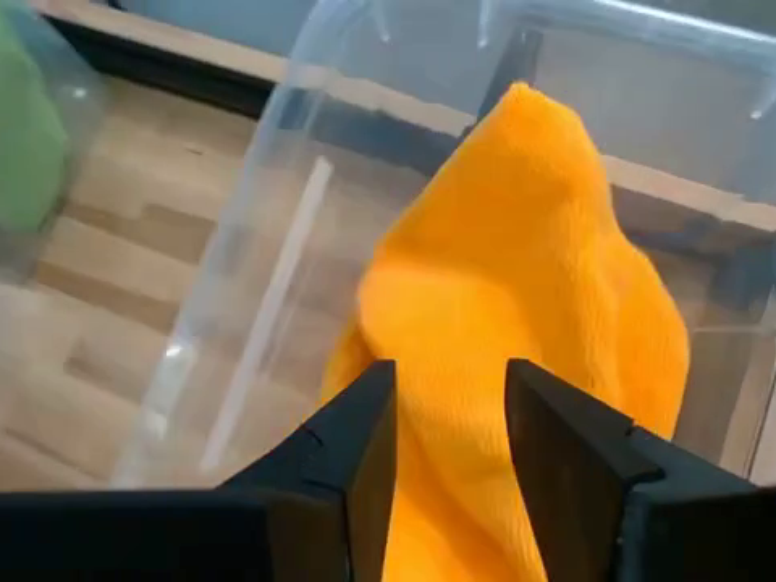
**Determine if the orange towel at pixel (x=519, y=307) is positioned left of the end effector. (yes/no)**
No

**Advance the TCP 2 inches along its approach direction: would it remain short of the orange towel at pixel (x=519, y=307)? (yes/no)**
Yes

